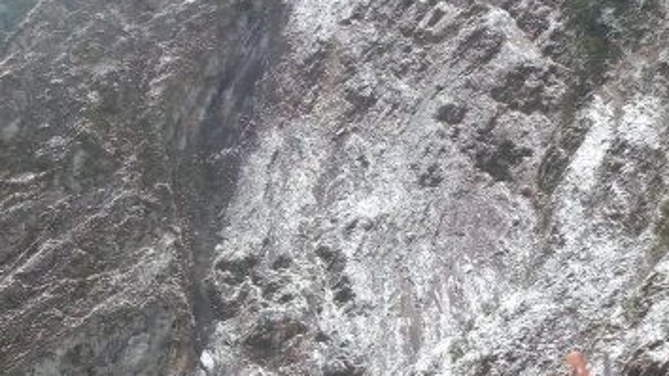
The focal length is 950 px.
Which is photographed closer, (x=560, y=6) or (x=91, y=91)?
(x=560, y=6)

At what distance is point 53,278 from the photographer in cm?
4887

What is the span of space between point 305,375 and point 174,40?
26.1 meters

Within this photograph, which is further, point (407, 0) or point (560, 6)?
point (407, 0)

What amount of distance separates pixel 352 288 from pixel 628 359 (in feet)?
62.1

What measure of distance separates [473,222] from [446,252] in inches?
70.3

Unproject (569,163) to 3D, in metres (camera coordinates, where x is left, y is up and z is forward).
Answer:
(-9.86, 1.03, 39.26)

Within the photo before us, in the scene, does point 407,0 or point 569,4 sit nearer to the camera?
point 569,4

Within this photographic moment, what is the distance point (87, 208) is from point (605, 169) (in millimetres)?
28350

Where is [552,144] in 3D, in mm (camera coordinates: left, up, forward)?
(-9564, 1901, 41150)

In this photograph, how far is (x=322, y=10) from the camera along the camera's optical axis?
60.7 m

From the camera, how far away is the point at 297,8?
62.2 m

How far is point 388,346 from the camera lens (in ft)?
133

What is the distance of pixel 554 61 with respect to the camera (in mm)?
44915

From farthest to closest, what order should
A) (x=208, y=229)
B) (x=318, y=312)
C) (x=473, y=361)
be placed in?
(x=208, y=229)
(x=318, y=312)
(x=473, y=361)

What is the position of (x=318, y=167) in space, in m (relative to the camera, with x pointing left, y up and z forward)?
(0.85, 1.11, 51.69)

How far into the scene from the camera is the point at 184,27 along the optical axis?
60.3 meters

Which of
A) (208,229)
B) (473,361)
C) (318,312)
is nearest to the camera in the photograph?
(473,361)

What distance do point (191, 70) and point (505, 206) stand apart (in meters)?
25.1

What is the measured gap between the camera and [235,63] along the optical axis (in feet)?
197

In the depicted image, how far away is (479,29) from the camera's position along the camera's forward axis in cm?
4861

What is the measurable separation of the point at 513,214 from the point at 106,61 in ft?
97.6

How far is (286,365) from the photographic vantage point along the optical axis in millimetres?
43278
